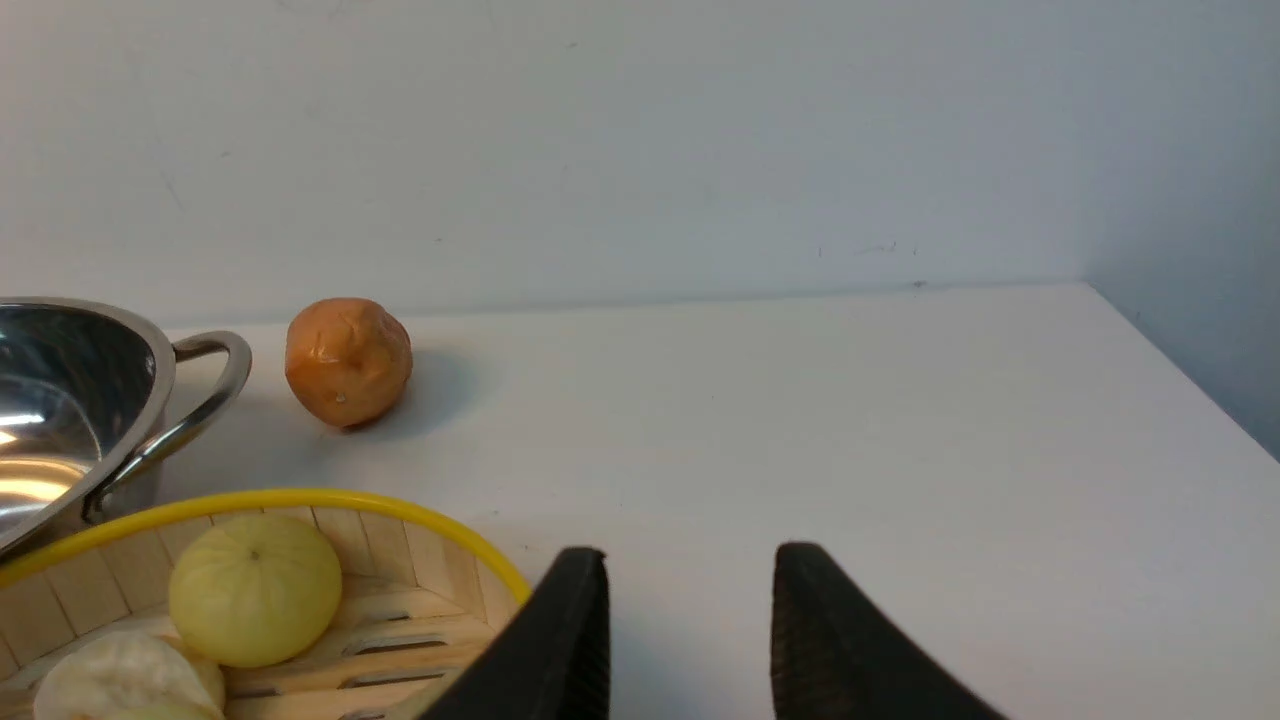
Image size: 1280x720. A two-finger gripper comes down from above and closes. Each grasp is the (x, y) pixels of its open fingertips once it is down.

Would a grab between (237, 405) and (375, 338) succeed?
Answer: No

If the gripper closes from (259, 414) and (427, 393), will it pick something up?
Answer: No

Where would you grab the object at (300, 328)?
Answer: [[271, 378], [429, 360]]

